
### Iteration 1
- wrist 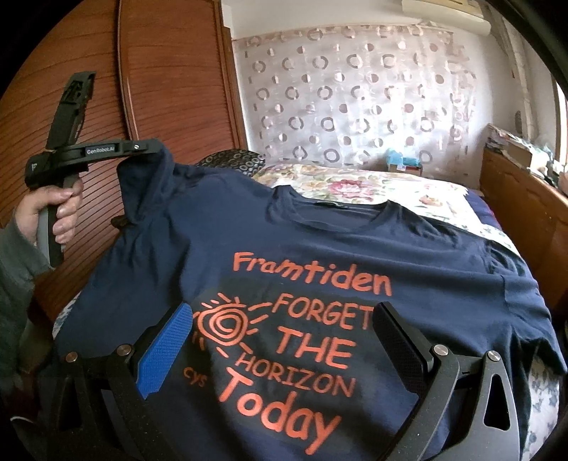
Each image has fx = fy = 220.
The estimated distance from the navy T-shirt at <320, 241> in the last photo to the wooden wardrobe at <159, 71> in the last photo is 1117mm.

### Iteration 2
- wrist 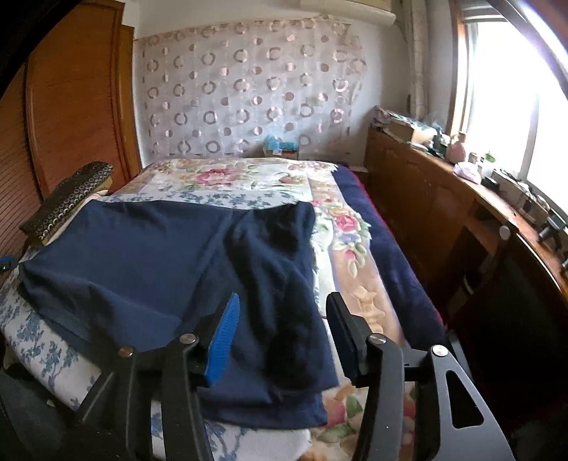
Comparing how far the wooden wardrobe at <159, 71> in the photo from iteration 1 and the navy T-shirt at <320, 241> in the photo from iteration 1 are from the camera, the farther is the wooden wardrobe.
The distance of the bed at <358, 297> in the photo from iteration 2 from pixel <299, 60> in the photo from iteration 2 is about 2010mm.

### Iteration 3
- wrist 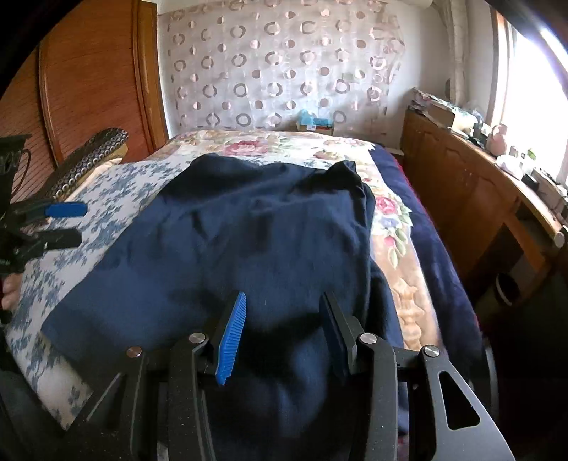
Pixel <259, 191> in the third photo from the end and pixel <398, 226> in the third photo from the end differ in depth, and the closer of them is pixel <398, 226> in the third photo from the end.
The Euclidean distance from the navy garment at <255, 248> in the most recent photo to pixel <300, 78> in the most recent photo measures 2049mm.
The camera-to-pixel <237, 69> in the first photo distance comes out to 1812mm.
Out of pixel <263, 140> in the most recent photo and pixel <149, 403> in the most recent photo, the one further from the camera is pixel <263, 140> in the most recent photo.
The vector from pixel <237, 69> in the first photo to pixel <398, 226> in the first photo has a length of 2429mm.
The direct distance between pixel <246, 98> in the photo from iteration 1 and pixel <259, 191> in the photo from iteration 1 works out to 2110mm.
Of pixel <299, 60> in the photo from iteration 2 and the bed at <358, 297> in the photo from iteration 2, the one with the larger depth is pixel <299, 60> in the photo from iteration 2.
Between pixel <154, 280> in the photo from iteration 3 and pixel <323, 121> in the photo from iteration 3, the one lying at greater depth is pixel <323, 121> in the photo from iteration 3.
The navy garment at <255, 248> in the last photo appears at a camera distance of 161mm.
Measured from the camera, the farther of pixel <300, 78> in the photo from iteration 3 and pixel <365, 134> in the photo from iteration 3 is pixel <365, 134> in the photo from iteration 3.
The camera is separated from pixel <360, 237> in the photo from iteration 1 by 255mm.
